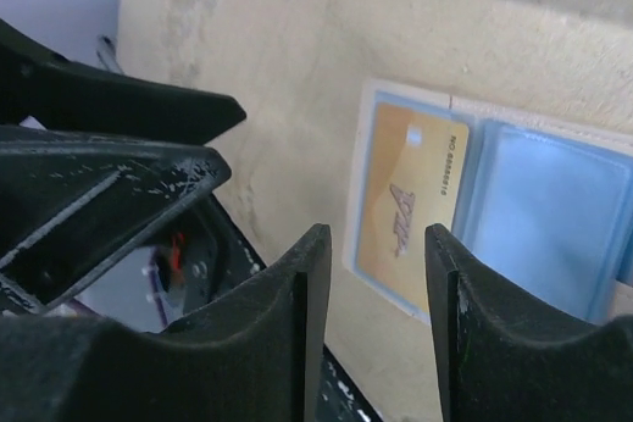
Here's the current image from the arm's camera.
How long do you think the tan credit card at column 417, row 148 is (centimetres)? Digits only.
8.8
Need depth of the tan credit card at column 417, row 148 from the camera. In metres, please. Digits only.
0.213
